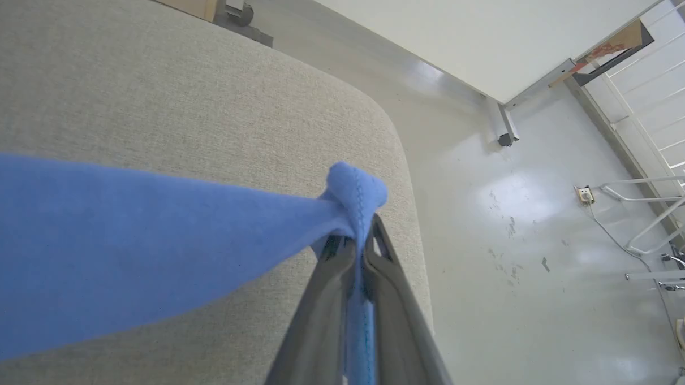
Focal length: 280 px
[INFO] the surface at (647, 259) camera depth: 142.9 cm
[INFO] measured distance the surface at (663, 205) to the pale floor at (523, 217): 164.1 cm
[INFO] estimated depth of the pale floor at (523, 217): 103.5 cm
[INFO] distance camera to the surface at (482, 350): 70.5 cm
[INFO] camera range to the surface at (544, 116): 153.8 cm
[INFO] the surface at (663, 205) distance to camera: 173.6 cm
